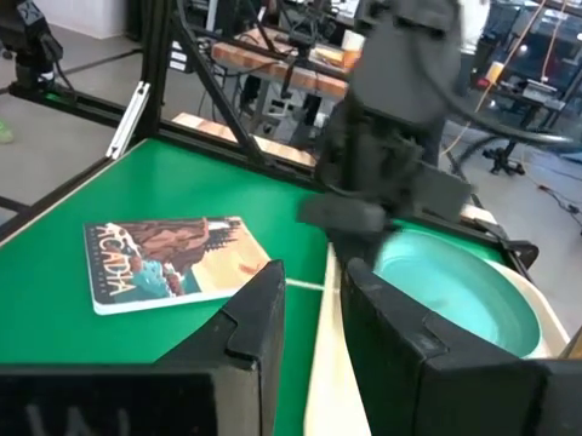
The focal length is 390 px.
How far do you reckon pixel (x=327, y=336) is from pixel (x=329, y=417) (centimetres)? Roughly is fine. Around 10 cm.
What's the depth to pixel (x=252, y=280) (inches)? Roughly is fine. Around 4 in.
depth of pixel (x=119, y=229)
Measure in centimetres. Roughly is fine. Around 52 cm.
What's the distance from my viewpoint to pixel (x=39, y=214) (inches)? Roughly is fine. Around 20 in.
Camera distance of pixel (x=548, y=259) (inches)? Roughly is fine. Around 124 in.
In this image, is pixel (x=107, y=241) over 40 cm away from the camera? Yes.
